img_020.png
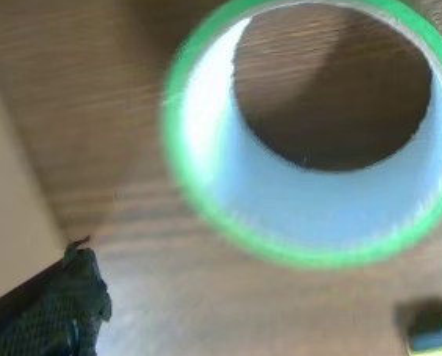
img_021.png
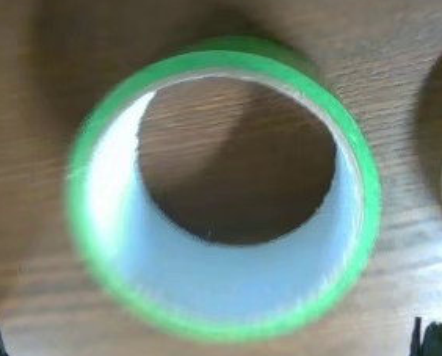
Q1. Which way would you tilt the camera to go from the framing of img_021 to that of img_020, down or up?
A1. down

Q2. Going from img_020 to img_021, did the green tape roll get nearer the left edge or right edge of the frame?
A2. left edge

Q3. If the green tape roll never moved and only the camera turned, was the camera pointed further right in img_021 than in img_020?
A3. yes

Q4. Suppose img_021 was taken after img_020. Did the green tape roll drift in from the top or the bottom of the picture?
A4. the top

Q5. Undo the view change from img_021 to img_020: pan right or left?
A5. right

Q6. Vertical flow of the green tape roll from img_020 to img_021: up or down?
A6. down

